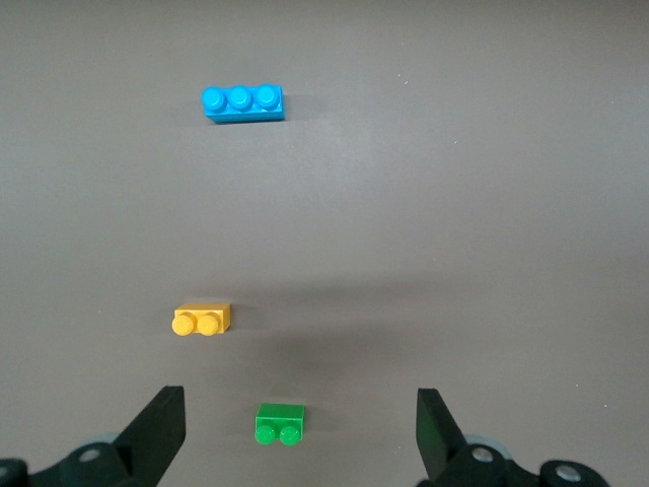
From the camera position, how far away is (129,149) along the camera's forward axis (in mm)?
517

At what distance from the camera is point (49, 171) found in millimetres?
519

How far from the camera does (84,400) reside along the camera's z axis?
21.78 inches

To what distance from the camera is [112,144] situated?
51.6 cm

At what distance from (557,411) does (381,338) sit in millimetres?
278

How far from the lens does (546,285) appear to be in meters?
0.540

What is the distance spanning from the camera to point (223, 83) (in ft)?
1.670

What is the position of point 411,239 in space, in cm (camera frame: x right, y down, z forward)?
(11.3, -1.1, 53.3)

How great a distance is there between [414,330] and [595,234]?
28.0 cm

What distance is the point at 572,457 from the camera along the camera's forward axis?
56.8cm

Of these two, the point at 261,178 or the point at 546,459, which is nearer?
the point at 261,178

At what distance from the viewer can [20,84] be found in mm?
506

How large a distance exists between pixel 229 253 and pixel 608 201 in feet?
1.703

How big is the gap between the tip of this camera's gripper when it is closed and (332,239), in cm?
37.5

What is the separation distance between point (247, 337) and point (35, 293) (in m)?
0.297

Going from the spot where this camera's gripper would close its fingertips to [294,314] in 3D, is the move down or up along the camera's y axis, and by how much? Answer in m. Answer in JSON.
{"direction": "down", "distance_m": 0.029}

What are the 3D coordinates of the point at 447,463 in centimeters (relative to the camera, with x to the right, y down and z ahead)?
(3.6, 6.5, 11.8)

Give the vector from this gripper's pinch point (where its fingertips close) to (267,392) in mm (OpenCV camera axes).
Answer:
(-75, 142, 390)

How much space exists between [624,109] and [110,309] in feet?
2.441

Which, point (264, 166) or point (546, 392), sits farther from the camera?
point (546, 392)

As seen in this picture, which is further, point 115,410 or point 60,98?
point 115,410

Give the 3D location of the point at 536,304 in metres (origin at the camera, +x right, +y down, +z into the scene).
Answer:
(0.291, 0.079, 0.543)

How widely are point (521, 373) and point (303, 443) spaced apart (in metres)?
0.327

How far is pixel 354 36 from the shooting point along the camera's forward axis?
0.503 metres

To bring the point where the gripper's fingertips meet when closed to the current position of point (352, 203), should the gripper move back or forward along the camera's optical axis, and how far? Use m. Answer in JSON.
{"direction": "forward", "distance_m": 0.363}
